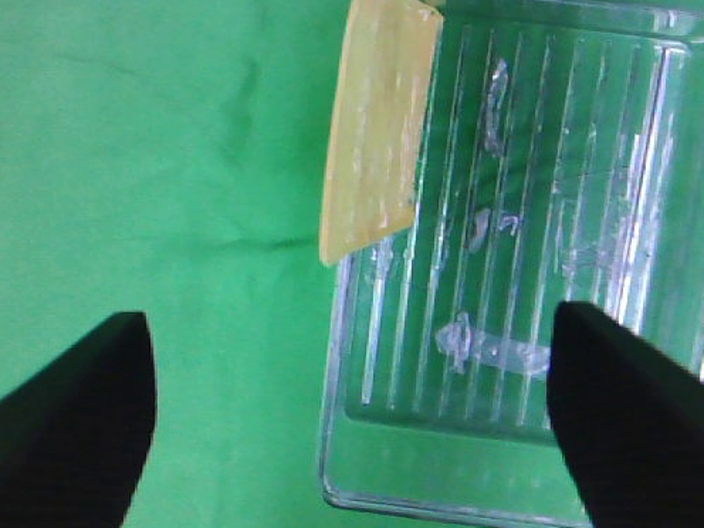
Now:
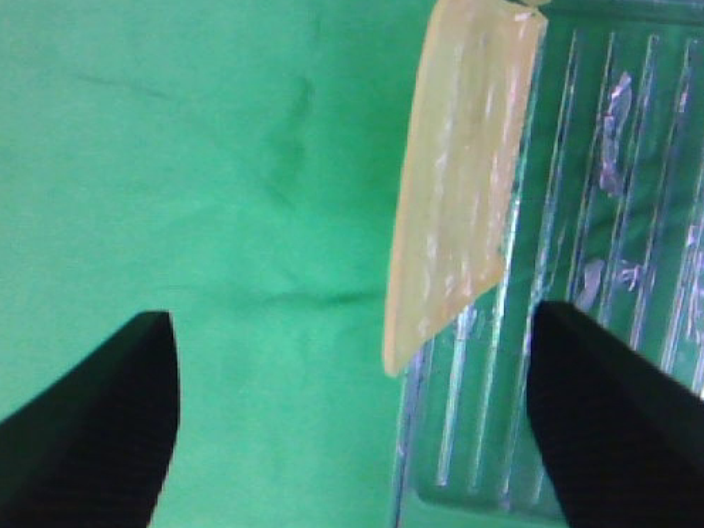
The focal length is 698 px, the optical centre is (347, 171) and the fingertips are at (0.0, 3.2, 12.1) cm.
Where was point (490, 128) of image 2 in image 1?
[400, 95]
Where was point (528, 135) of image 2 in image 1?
[431, 109]
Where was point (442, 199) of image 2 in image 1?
[363, 143]
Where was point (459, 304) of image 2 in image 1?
[378, 234]
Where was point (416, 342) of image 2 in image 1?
[344, 251]
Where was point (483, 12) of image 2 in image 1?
[393, 1]
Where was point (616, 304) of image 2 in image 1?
[501, 245]
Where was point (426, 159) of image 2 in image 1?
[351, 106]
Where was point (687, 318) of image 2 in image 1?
[555, 255]
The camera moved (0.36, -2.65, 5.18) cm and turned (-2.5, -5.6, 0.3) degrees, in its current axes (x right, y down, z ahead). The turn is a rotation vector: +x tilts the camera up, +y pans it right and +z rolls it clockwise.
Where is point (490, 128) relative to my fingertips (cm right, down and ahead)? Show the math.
In image 1: (400, 95)
Lens distortion: small
Corrected for the turn = (400, 95) rotated by (2.5, 5.6, -0.3) degrees = (469, 62)
Parallax in y = 62 - 128 = -66 px
Pixels from centre = 62 - 171 = -109 px
Depth = (focal length × move down - pixels from centre × move ahead) / parallax = (698 × (-2.65) - (-109) × 5.18) / (-66) = (-1849.7 - (-564.62)) / (-66) = -1285.08 / (-66) = 19.5 cm
Right of the camera = (x - centre x) × depth / focal length = (490 - 347) × 19.5 / 698 = 4.0 cm
Down from the camera = (y - centre y) × depth / focal length = (128 - 171) × 19.5 / 698 = -1.2 cm
Offset = (right, down, depth) - fingertips = (4.0, -1.2, 19.5) - (0.0, 3.2, 12.1) = (4.0, -4.4, 7.4) cm
Between the fingers? no
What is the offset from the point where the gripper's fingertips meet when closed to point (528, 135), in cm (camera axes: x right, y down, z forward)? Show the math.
In image 1: (431, 109)
Lens distortion: small
Corrected for the turn = (431, 109) rotated by (2.5, 5.6, -0.3) degrees = (501, 76)
Parallax in y = 76 - 135 = -59 px
Pixels from centre = 76 - 171 = -95 px
Depth = (focal length × move down - pixels from centre × move ahead) / parallax = (698 × (-2.65) - (-95) × 5.18) / (-59) = (-1849.7 - (-492.1)) / (-59) = -1357.6 / (-59) = 23.0 cm
Right of the camera = (x - centre x) × depth / focal length = (528 - 347) × 23.0 / 698 = 6.0 cm
Down from the camera = (y - centre y) × depth / focal length = (135 - 171) × 23.0 / 698 = -1.2 cm
Offset = (right, down, depth) - fingertips = (6.0, -1.2, 23.0) - (0.0, 3.2, 12.1) = (6.0, -4.4, 10.9) cm
Between the fingers? no
